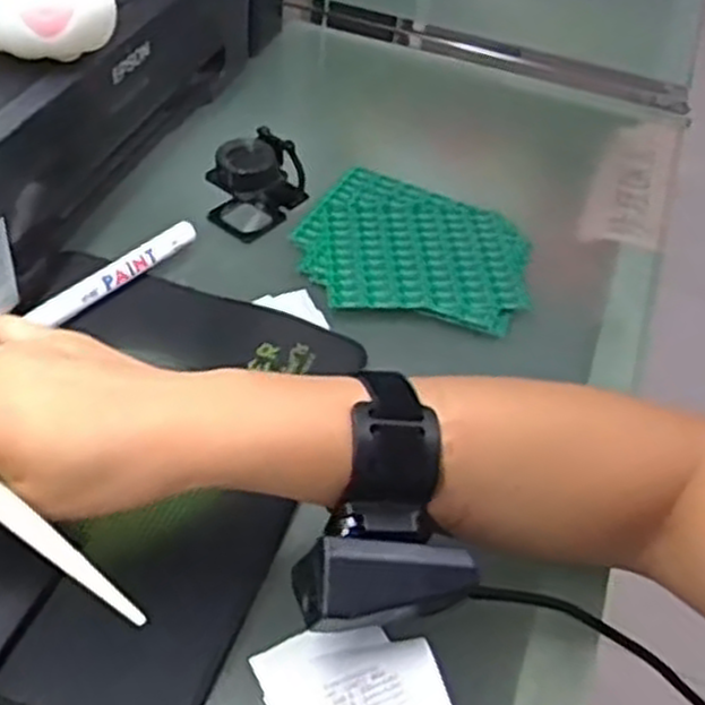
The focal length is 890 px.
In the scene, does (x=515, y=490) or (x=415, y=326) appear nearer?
(x=515, y=490)

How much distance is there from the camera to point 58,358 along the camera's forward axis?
348mm

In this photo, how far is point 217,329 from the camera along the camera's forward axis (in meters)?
0.512

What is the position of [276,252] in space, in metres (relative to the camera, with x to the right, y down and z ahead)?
(-0.050, -0.066, 0.573)

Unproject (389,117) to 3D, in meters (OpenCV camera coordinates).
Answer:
(0.034, -0.216, 0.796)

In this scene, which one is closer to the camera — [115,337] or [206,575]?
[206,575]

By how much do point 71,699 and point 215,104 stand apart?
18.05 inches

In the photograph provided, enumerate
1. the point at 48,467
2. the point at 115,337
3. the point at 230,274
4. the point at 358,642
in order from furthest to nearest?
1. the point at 230,274
2. the point at 115,337
3. the point at 358,642
4. the point at 48,467

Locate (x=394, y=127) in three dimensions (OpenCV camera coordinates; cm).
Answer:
(3.8, -20.7, 79.6)

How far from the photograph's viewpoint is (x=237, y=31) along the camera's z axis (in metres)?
0.681

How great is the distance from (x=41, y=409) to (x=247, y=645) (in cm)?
14.3

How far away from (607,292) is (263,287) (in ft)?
0.744

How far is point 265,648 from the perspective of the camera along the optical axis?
0.386 metres

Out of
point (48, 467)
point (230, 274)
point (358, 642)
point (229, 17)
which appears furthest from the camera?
point (229, 17)

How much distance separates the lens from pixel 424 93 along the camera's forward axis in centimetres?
79.5

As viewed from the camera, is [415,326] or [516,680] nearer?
[516,680]

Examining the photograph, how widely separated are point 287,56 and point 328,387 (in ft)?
1.621

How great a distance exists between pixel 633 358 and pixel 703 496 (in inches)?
7.52

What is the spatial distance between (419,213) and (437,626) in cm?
30.3

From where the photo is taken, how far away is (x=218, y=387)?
360 mm

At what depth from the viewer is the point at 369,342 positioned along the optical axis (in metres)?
0.523

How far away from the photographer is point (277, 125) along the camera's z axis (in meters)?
0.777

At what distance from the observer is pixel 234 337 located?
1.672 feet
